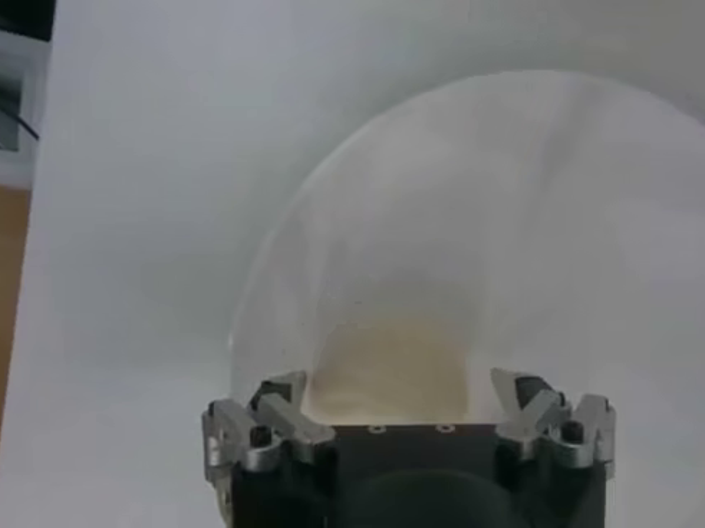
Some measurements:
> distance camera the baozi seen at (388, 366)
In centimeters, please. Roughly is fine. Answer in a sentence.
The depth of the baozi seen at (388, 366) is 24 cm.
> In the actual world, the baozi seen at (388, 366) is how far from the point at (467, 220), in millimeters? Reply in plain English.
Straight-line distance, the baozi seen at (388, 366) to the point at (467, 220): 85 mm.
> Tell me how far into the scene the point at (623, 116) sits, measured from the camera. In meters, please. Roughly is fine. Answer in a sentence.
Seen from the camera, the point at (623, 116) lies at a depth of 0.22 m.
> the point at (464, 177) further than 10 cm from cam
yes
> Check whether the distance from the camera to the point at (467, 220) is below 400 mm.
yes
